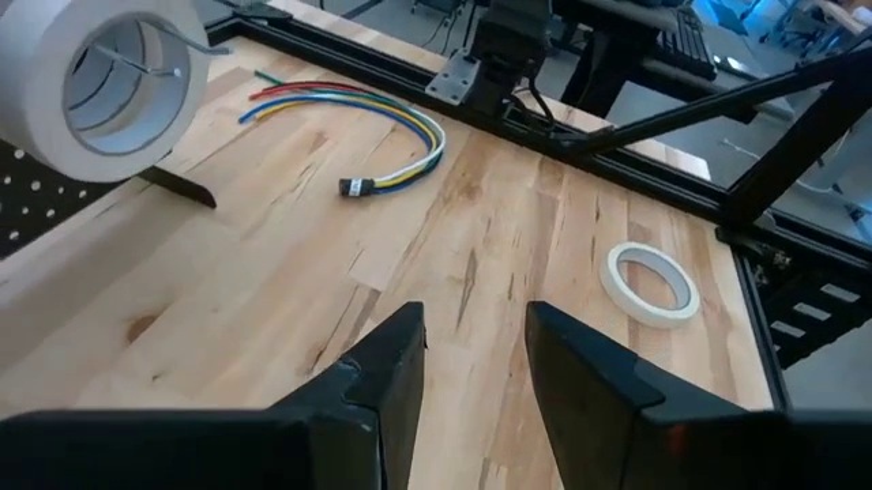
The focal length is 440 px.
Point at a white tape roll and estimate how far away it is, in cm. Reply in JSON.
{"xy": [651, 315], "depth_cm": 41.9}
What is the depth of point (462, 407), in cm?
32.3
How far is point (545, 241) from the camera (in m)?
0.478
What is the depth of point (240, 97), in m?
0.524
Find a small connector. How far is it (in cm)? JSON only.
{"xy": [356, 188], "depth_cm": 44.2}
